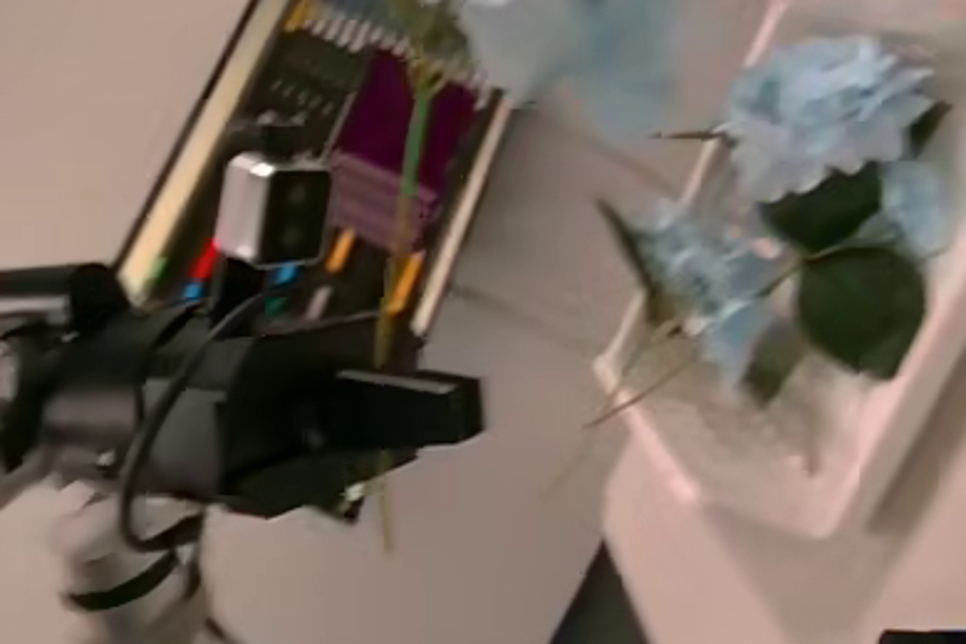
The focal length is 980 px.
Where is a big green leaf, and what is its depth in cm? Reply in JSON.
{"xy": [858, 308], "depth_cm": 65.7}
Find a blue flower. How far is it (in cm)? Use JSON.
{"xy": [788, 120], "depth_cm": 66.5}
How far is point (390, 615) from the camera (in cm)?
256.3
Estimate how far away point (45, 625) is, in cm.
244.4
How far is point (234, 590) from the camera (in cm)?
249.9
